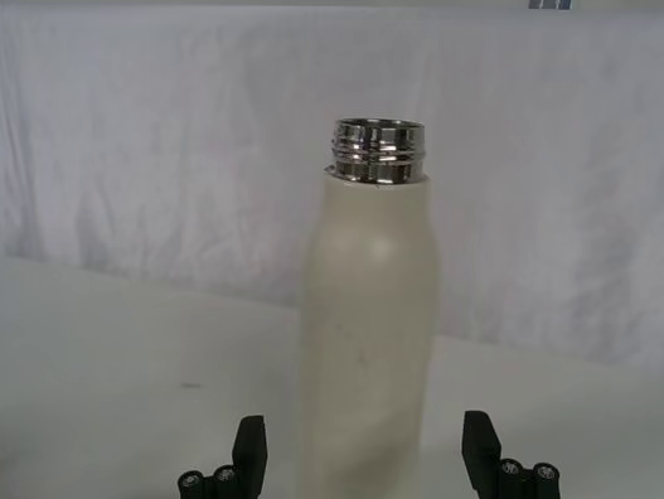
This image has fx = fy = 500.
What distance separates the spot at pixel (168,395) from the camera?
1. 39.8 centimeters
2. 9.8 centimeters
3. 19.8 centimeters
1. 39.8 centimeters
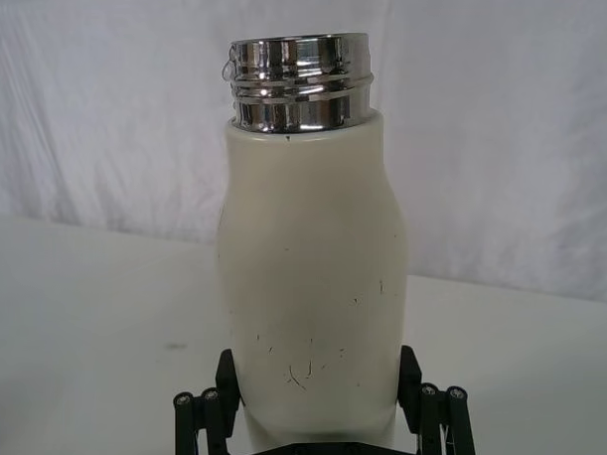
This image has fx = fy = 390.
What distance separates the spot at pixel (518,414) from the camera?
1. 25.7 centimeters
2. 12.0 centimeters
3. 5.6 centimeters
1. 25.7 centimeters
